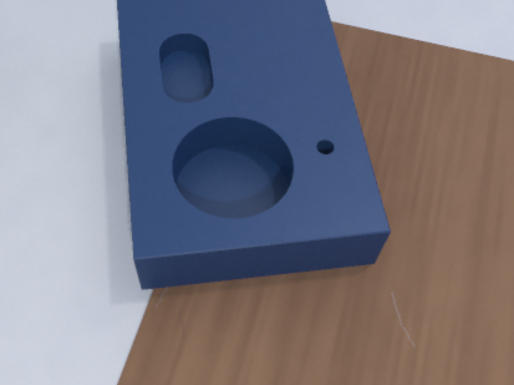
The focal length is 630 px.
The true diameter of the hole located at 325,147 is 0.3 in.
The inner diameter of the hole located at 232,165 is 1.8 in.
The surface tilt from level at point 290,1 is 0 degrees.
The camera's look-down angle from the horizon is 58 degrees.
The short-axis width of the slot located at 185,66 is 0.8 in.
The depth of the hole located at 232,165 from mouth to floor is 0.7 in.
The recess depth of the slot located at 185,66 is 0.4 in.
